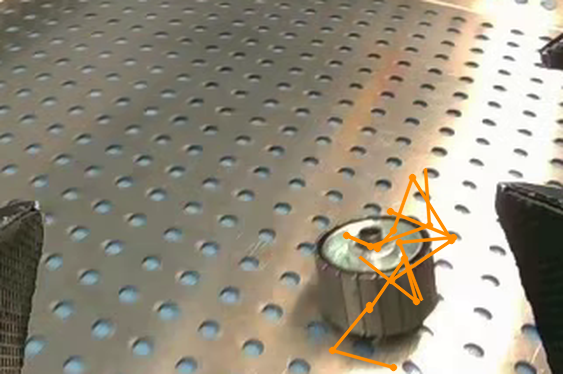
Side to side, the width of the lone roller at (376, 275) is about 1.4 in.
